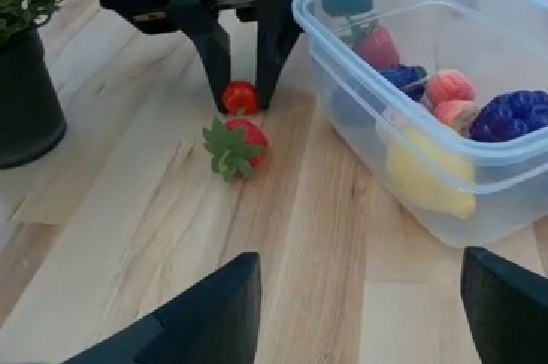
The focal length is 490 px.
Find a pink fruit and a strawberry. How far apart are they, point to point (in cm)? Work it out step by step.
Pink fruit: at (450, 87), depth ≈ 30.7 cm
Strawberry: at (238, 143), depth ≈ 28.4 cm
Difference in the image plane ≈ 13.6 cm
Depth difference = 30.7 - 28.4 = 2.3 cm
Total distance = √(difference in the image plane² + depth difference²) = √(13.6² + 2.3²) = 13.8 cm
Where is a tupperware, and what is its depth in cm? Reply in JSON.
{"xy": [469, 23], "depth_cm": 30.8}
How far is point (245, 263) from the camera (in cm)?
9.9
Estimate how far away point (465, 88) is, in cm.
30.4
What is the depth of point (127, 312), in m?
0.238
